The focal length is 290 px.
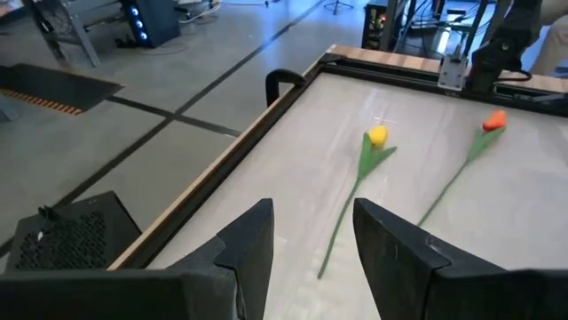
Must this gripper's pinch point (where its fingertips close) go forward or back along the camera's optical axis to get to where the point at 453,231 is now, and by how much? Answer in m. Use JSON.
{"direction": "forward", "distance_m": 0.289}

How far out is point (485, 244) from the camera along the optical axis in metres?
0.383

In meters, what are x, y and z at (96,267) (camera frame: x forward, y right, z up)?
(0.668, -0.448, -0.245)

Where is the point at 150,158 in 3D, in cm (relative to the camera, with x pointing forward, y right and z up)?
(178.0, -84.9, 2.5)

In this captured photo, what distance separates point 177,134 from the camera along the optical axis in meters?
1.953

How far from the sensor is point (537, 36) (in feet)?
1.700

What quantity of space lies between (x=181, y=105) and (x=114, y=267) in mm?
2036

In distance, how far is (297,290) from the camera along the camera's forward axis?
35.1 centimetres

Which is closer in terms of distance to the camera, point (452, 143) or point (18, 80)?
point (452, 143)

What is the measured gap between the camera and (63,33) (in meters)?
2.829

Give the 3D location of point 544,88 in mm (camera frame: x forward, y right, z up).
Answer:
(623, 565, 163)

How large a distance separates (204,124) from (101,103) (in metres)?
0.971

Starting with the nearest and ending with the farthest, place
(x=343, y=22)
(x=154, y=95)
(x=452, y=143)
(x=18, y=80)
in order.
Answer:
(x=452, y=143)
(x=154, y=95)
(x=18, y=80)
(x=343, y=22)

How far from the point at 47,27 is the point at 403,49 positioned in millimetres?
3436

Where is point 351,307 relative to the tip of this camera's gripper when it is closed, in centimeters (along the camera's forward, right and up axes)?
(22.4, 6.5, -14.9)

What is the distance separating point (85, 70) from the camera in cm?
273.8

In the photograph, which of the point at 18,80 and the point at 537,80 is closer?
the point at 537,80

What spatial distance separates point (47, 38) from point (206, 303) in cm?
387.0

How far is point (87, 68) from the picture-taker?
275.2 cm

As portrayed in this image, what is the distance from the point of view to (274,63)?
2694mm

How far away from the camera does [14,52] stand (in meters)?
3.120

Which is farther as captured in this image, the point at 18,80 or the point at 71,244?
the point at 18,80

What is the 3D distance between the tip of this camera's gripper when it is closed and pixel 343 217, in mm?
330

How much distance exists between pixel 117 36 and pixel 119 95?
130.2cm

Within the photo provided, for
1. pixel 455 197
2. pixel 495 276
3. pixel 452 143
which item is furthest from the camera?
pixel 452 143

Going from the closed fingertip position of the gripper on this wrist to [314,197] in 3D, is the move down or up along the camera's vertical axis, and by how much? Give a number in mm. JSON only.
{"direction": "down", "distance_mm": 36}

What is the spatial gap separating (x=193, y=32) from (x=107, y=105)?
5.107ft
